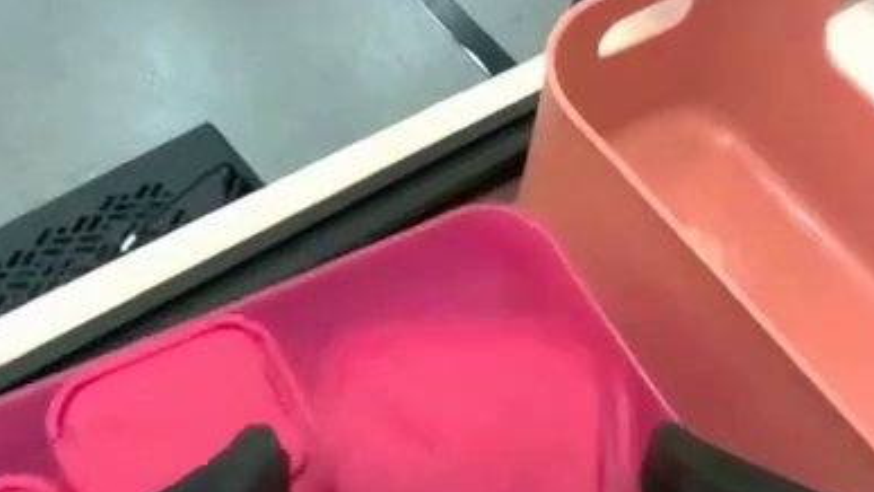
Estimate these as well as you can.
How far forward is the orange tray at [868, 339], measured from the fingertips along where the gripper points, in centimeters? The orange tray at [868, 339]: 16.6cm.
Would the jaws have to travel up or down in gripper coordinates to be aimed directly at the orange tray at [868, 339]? It's down in the gripper's frame.
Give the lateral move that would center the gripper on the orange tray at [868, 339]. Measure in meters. It's 0.171m to the right.
